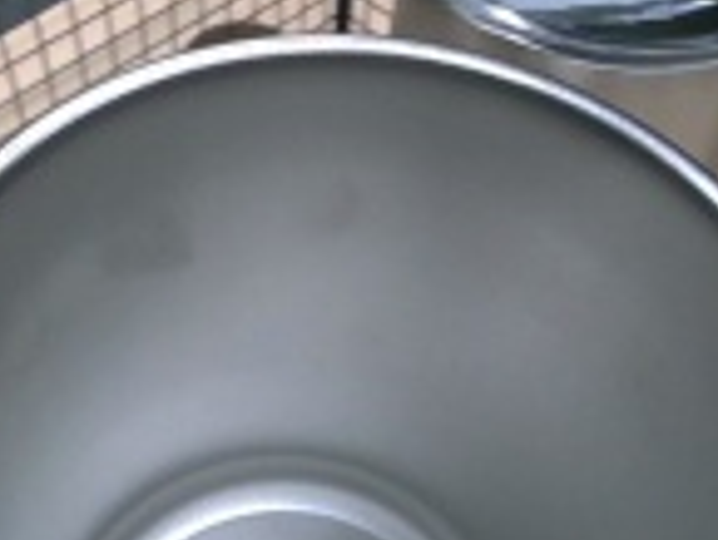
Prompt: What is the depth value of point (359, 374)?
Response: 11.7 cm

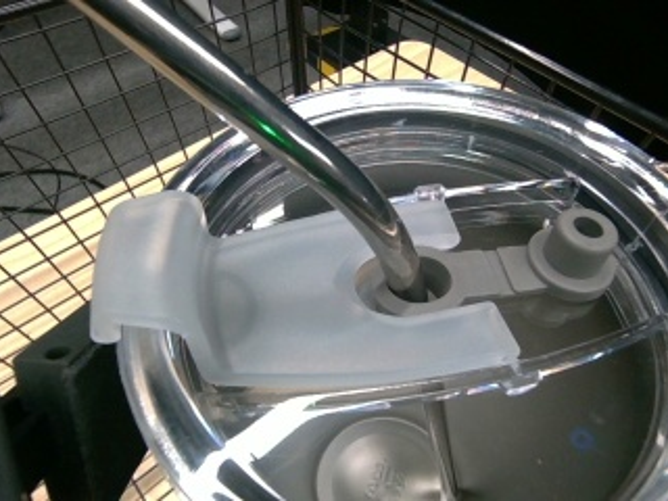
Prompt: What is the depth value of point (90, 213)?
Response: 30.2 cm

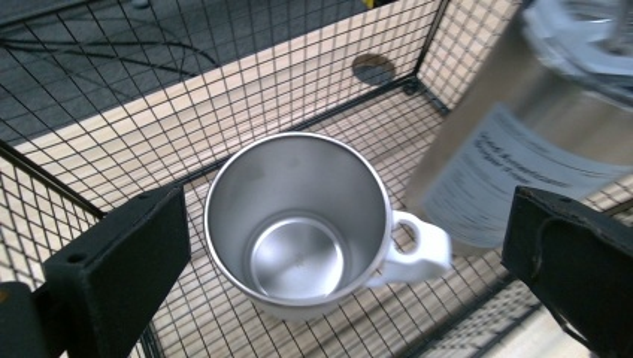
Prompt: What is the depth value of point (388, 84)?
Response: 32.8 cm

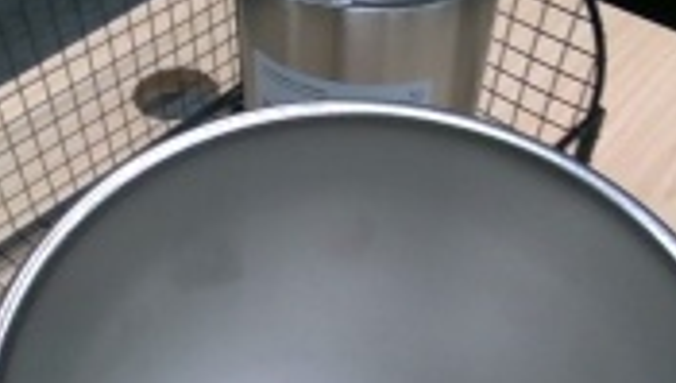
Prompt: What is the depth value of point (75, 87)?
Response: 50.0 cm

